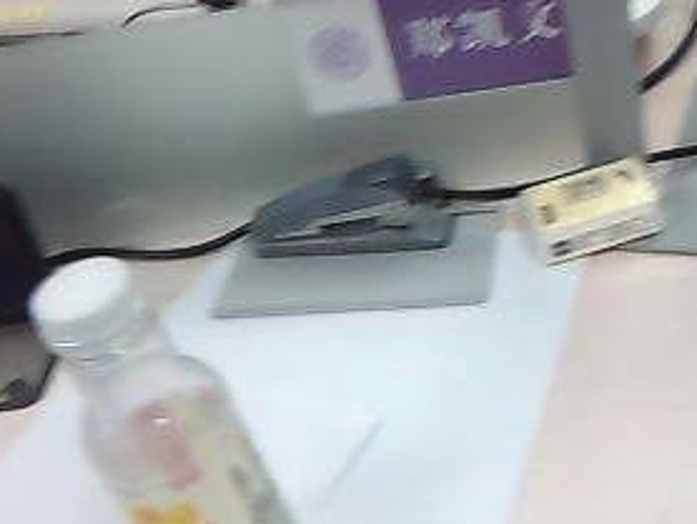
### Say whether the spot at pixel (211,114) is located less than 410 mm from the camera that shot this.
no

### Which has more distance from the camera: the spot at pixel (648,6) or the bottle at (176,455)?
spot at pixel (648,6)

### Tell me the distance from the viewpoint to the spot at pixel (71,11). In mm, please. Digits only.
860

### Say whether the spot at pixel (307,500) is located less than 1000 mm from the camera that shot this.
yes

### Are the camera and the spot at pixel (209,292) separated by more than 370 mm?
yes

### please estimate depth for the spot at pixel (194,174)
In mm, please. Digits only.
812

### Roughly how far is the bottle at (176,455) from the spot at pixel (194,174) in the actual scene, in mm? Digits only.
346

